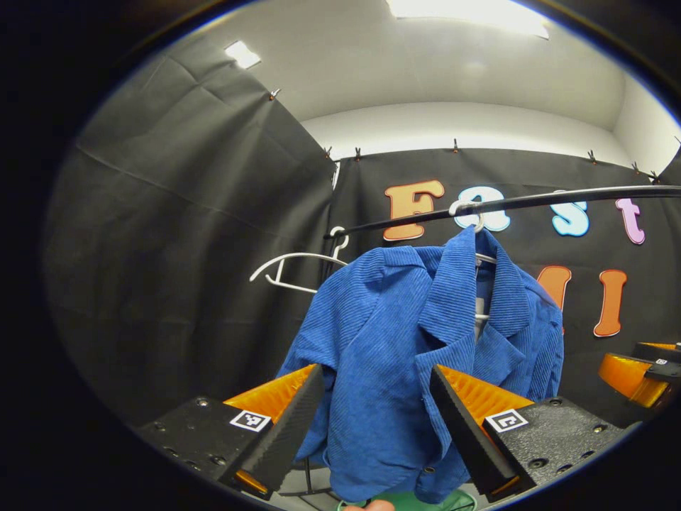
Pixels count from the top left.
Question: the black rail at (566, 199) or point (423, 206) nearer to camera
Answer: the black rail at (566, 199)

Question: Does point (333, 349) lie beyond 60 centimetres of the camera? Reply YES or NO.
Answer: NO

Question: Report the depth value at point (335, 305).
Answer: 11.3 inches

